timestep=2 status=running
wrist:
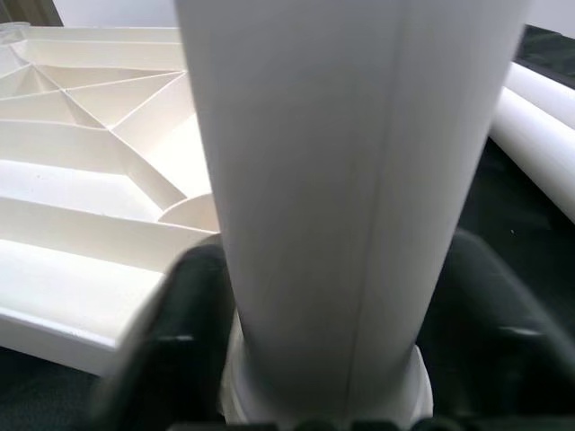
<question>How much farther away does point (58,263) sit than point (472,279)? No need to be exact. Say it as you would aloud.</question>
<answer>four inches</answer>
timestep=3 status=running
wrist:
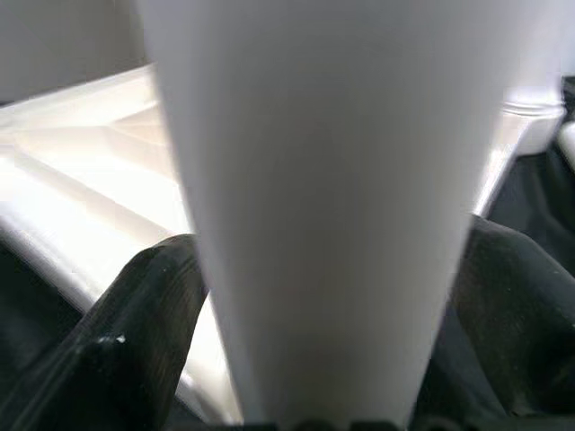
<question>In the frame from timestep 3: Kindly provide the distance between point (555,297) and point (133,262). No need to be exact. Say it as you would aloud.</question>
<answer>three inches</answer>
